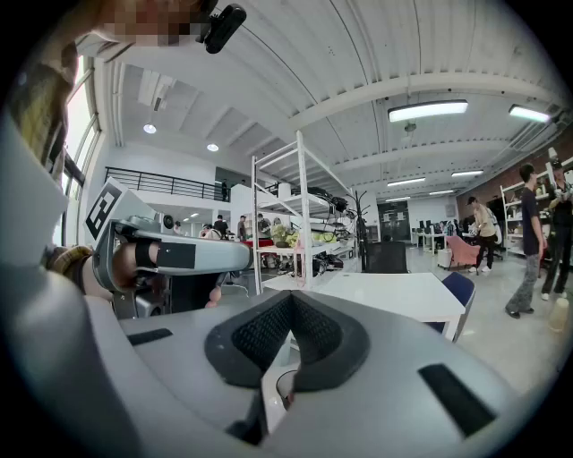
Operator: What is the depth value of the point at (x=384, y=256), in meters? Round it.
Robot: Estimated at 1.41 meters.
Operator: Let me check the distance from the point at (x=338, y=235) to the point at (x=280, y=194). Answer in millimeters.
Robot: Roughly 959 millimeters.
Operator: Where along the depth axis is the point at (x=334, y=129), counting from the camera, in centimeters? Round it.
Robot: Maybe 207 centimeters.
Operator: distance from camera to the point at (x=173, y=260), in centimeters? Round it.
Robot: Looks like 8 centimeters.
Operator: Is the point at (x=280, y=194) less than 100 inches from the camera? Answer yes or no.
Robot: yes
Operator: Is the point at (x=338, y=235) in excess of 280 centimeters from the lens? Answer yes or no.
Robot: no
